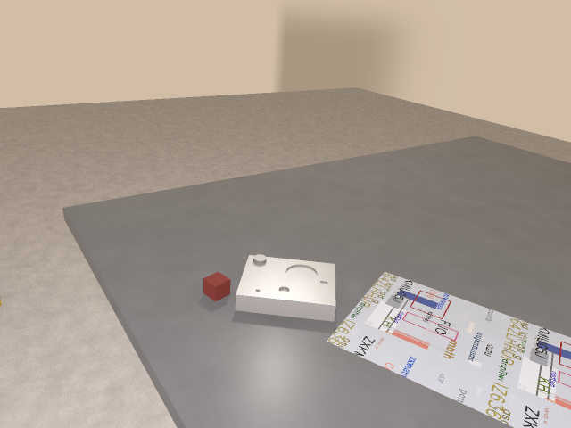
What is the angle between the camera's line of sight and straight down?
About 65 degrees.
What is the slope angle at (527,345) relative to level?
About 0 degrees.
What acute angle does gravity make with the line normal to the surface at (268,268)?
About 0 degrees.
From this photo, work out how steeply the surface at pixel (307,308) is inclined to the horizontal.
About 90 degrees.
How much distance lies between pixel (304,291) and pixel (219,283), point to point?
About 120 millimetres.
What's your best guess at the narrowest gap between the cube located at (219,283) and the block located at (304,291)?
About 14 millimetres.
